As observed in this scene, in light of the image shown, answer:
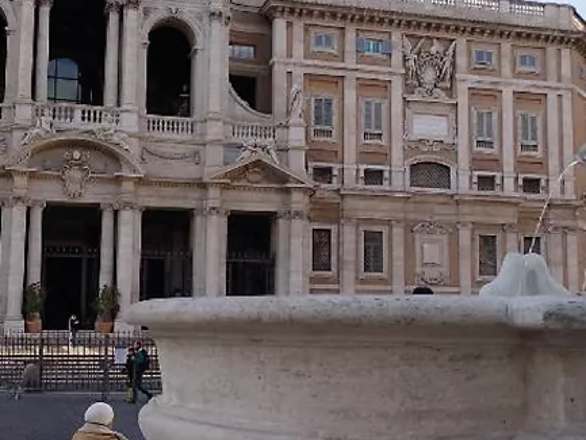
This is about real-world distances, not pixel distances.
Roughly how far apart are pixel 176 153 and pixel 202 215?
2.27 metres

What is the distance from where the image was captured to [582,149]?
323 inches

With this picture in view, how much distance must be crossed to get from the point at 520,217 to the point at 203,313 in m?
32.3

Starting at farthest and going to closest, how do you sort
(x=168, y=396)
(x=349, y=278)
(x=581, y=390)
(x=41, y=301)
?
(x=349, y=278)
(x=41, y=301)
(x=168, y=396)
(x=581, y=390)

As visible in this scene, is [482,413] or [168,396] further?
[168,396]

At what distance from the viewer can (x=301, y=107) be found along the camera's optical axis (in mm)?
30837

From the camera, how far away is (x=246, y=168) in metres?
29.7

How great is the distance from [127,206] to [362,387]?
85.3ft

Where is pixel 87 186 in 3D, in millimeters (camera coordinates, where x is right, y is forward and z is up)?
(-6586, 28293, 1083)

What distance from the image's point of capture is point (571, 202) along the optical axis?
35.0 metres

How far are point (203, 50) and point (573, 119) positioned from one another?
15192 mm

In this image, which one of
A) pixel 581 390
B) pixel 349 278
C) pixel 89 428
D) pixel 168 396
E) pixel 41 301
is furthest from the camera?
pixel 349 278

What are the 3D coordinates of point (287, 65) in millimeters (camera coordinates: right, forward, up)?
(-199, 32193, 5596)

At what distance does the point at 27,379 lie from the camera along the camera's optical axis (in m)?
18.4

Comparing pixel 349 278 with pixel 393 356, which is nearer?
pixel 393 356

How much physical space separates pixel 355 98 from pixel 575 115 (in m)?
9.59

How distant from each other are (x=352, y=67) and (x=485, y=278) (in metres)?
9.34

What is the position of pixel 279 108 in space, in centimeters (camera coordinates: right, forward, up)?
(-49, 3173, 397)

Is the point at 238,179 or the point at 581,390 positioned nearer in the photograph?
the point at 581,390

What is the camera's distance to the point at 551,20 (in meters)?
35.3

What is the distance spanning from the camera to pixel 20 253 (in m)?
27.5

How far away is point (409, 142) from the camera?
33.4 metres

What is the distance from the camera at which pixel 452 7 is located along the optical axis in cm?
3426
